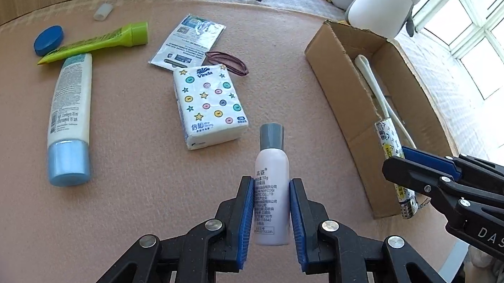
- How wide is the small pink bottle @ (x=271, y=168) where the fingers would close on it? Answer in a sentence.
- The span of the small pink bottle @ (x=271, y=168) from edge to edge is 1.9 cm.
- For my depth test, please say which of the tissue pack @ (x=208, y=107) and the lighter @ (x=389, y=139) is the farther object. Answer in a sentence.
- Between the tissue pack @ (x=208, y=107) and the lighter @ (x=389, y=139), the one lying at greater depth is the tissue pack.
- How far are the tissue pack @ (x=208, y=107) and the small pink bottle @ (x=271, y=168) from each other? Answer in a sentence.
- The segment joining the tissue pack @ (x=208, y=107) and the small pink bottle @ (x=271, y=168) has a length of 9.1 cm.
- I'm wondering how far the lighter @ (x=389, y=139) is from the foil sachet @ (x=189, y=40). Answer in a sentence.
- A string stretched from the foil sachet @ (x=189, y=40) to the lighter @ (x=389, y=139) would measure 23.5 cm.
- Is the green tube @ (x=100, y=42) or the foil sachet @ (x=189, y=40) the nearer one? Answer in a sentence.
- In the comparison between the green tube @ (x=100, y=42) and the foil sachet @ (x=189, y=40), the closer to the camera is the green tube.
